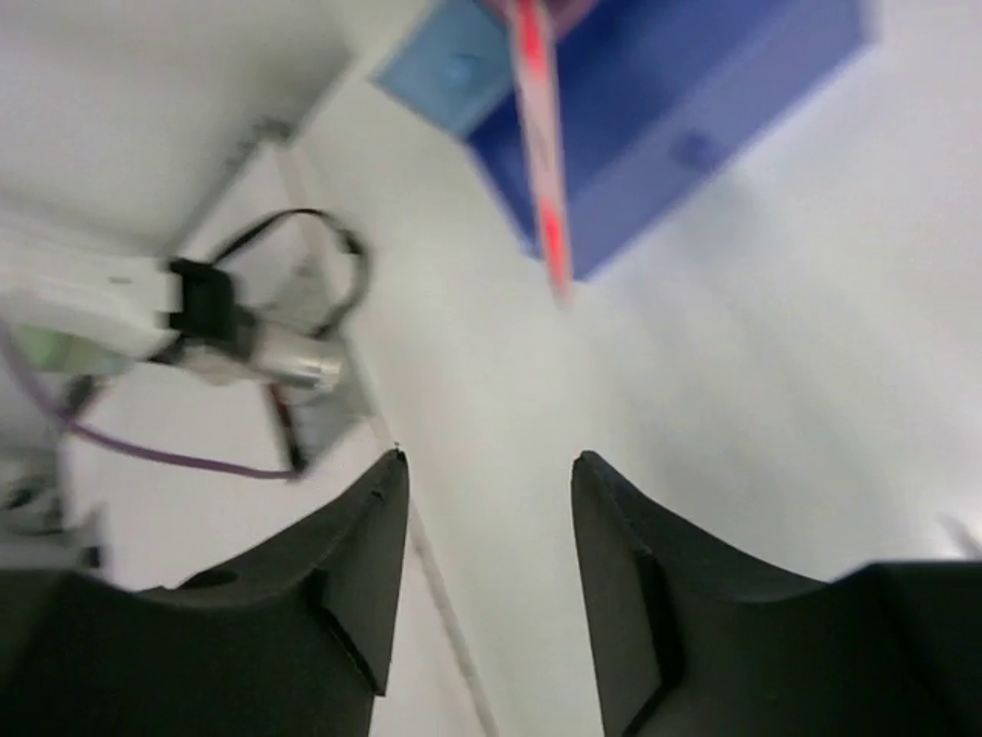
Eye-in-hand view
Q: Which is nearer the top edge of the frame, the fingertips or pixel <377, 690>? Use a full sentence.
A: The fingertips are closer to the top edge than pixel <377, 690>.
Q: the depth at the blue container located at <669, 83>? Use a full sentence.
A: The distance from the camera to the blue container located at <669, 83> is 16.5 inches.
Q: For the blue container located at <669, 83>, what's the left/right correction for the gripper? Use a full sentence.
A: Measured sideways from the fingers, the position of the blue container located at <669, 83> is 4.8 inches right.
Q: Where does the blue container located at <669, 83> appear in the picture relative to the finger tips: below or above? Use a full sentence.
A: In the picture, the blue container located at <669, 83> is above the finger tips.
